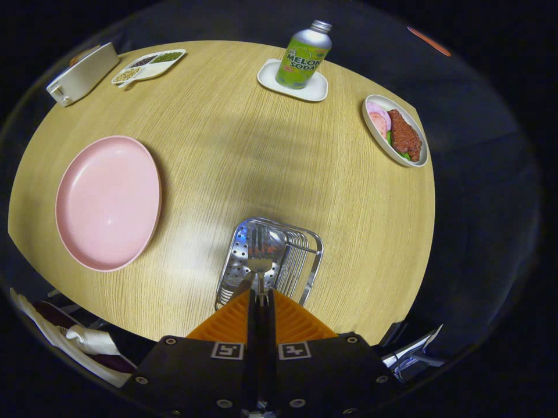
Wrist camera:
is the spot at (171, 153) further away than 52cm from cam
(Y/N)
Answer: N.
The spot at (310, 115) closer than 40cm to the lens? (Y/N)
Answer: Y.
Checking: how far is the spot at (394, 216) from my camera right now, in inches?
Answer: Somewhere near 12.0in.
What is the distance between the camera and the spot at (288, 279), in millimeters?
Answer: It's 240mm away.
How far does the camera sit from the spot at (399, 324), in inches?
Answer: 11.3in.
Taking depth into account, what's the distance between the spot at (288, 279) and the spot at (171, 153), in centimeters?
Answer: 25.8cm
